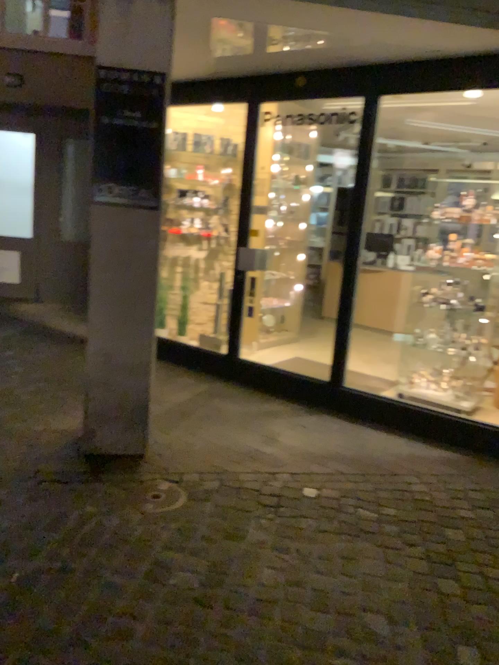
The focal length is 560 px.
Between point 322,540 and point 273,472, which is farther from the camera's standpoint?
point 273,472

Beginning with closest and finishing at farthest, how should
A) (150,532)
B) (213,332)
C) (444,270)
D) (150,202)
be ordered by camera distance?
(150,532) < (150,202) < (444,270) < (213,332)

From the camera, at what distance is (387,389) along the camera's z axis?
4.10 m

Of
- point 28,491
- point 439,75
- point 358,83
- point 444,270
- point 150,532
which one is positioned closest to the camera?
point 150,532

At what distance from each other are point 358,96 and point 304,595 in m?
3.15

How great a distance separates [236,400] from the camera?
13.4 feet

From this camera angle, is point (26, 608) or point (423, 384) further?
point (423, 384)

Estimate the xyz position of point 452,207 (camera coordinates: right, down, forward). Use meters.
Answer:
(1.57, -0.91, 4.30)

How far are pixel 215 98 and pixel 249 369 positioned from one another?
216 cm

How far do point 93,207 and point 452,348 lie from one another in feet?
9.66

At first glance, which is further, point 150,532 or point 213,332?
point 213,332

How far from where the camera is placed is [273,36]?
3.32 m

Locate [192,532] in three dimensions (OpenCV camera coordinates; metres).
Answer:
(-0.24, 0.89, 2.38)

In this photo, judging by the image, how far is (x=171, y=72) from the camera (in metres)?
4.23

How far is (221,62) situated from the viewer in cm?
394

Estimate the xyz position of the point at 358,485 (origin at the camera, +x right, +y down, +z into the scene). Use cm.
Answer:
(58, 84, 292)

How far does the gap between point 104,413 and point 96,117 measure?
1544 millimetres

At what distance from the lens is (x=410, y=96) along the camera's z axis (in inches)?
148

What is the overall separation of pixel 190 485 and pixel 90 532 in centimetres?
59

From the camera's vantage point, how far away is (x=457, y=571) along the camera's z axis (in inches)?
90.0

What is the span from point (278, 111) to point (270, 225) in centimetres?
85

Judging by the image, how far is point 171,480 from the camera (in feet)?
9.23

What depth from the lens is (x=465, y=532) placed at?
2568 mm
